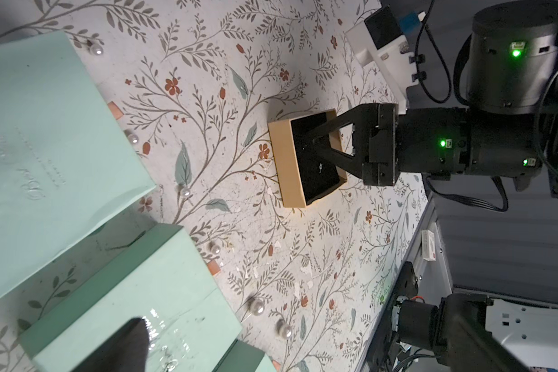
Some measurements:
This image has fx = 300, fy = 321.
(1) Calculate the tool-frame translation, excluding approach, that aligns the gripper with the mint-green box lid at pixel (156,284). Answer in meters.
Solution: left by 0.084 meters and down by 0.059 meters
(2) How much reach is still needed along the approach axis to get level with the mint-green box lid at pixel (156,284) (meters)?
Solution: approx. 0.070 meters
